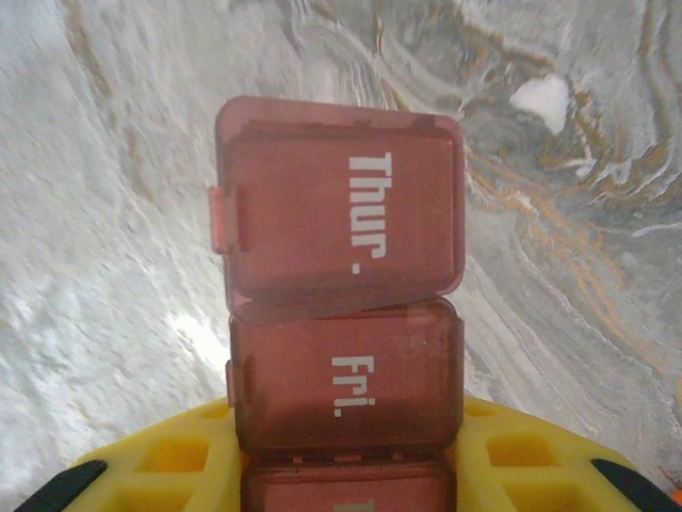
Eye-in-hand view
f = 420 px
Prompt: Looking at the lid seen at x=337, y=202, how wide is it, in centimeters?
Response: 4 cm

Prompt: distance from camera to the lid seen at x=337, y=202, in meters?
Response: 0.07 m

